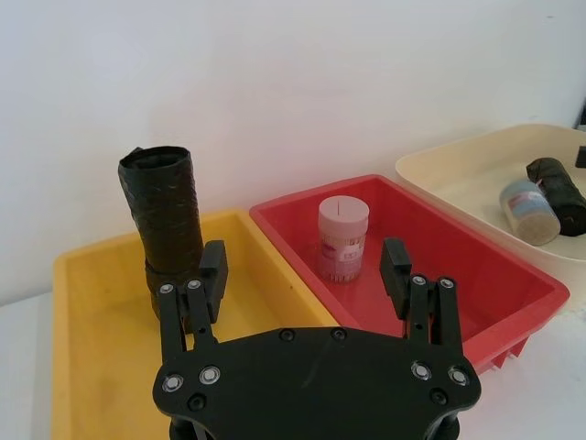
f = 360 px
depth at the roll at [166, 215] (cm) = 25.8
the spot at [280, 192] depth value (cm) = 45.3
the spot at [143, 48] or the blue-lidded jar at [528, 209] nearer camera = spot at [143, 48]
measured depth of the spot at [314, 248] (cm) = 43.7
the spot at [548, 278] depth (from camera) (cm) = 29.9
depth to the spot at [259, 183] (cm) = 43.0
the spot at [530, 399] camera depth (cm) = 28.8
